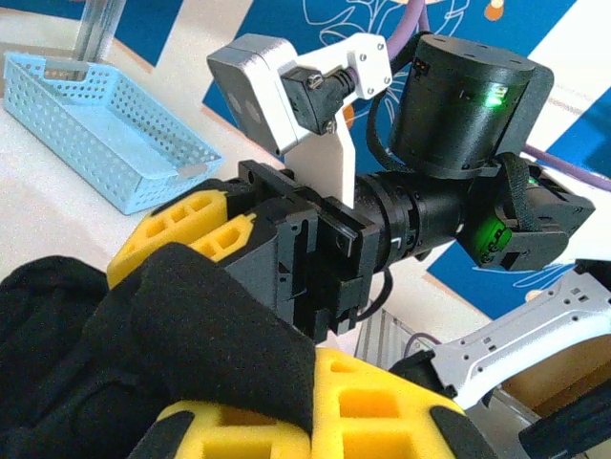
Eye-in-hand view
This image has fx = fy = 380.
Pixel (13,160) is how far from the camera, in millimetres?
Looks like 509 millimetres.

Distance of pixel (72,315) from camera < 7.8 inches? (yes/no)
no

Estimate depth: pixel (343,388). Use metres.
Around 0.07 metres.

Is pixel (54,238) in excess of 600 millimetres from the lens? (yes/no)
no

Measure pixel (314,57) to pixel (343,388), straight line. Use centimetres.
I get 12 centimetres.

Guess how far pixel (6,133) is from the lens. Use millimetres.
Maybe 539 millimetres.

